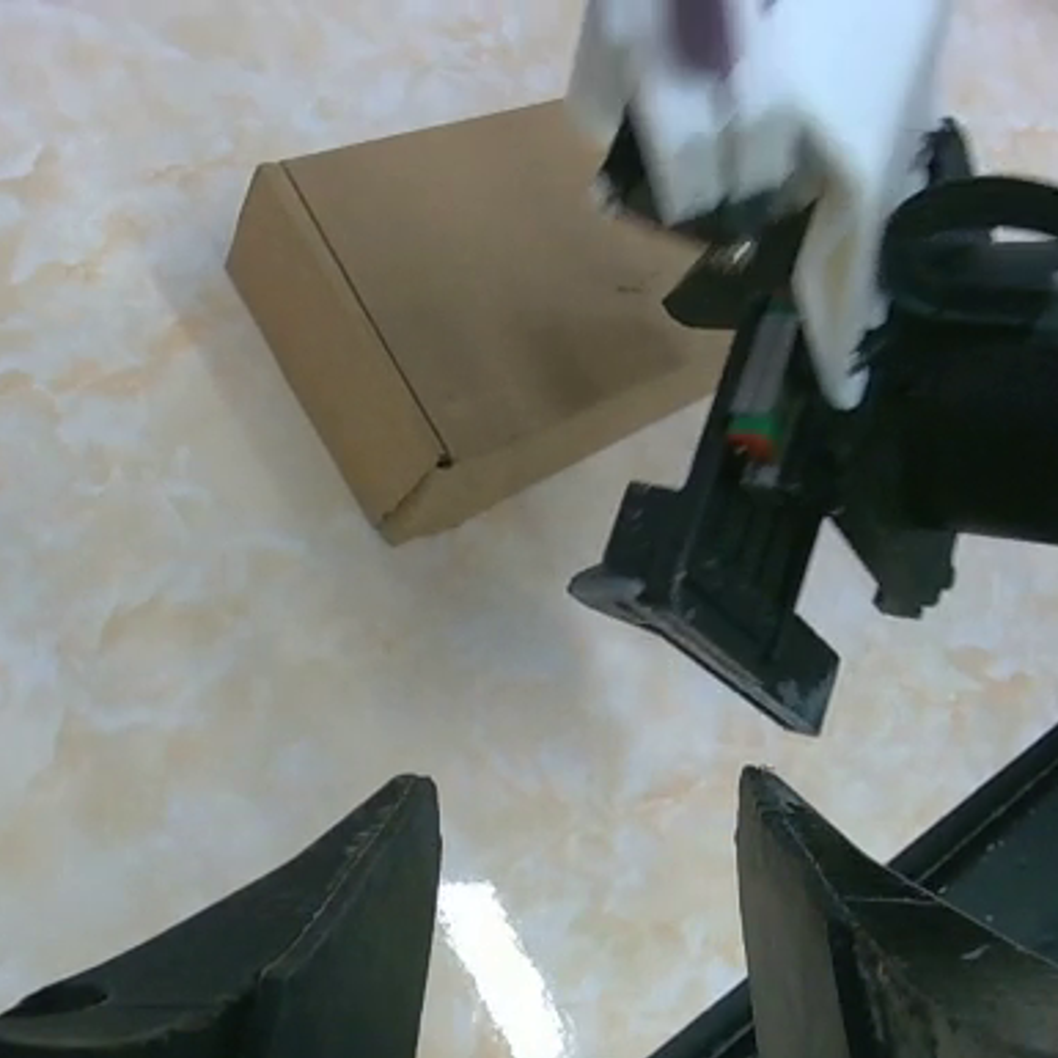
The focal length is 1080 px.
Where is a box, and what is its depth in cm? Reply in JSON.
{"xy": [468, 331], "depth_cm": 29.5}
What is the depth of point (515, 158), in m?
0.318
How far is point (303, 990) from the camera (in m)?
0.082
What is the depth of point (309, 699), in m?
0.300
